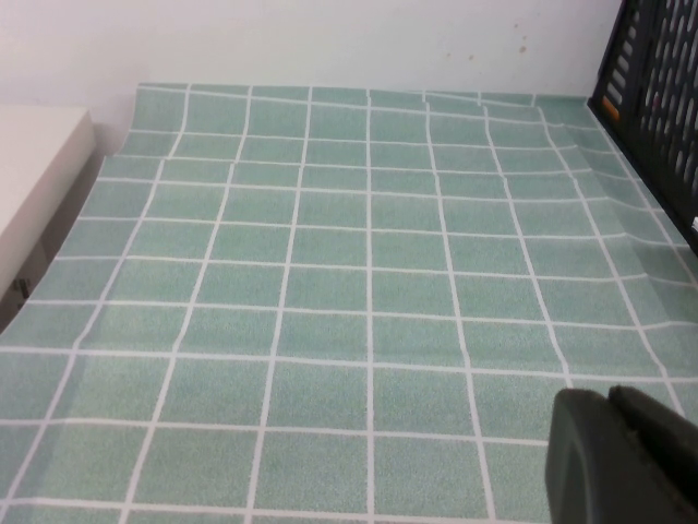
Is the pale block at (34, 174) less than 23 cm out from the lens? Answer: No.
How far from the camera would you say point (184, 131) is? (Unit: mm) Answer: 579 mm.
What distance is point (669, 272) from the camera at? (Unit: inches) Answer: 17.6 in.
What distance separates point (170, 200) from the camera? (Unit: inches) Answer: 19.5 in.
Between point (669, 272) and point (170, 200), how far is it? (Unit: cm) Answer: 35.3 cm.
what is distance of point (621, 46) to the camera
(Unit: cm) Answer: 59.8 cm.
